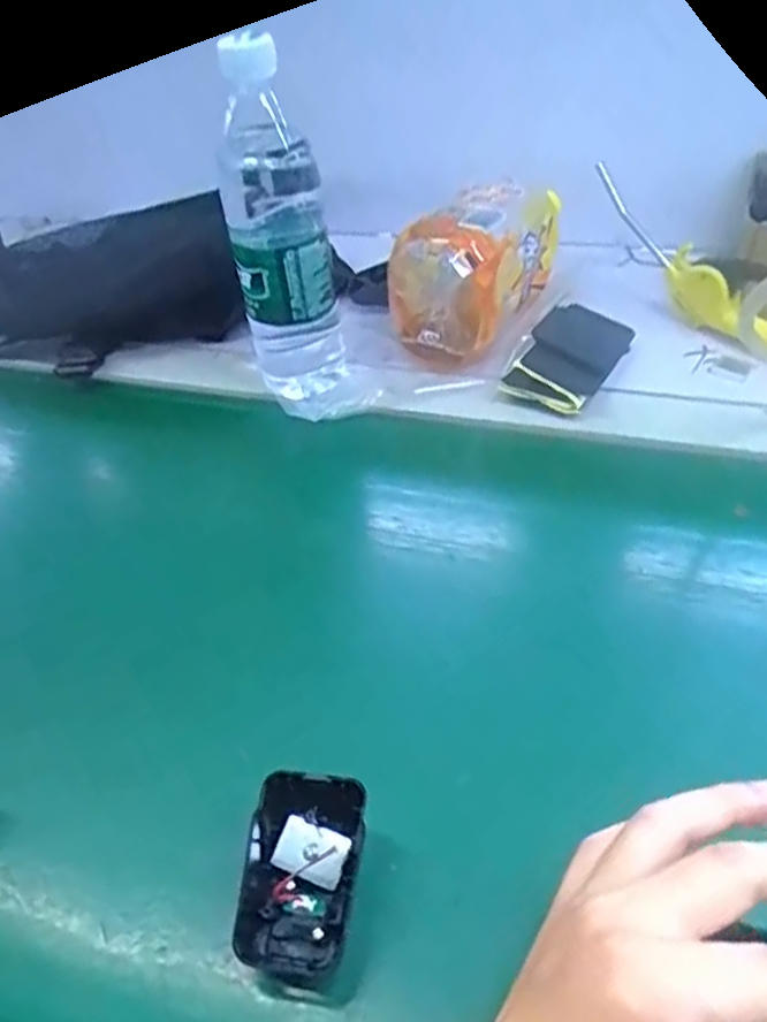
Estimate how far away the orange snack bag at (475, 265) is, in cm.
60.2
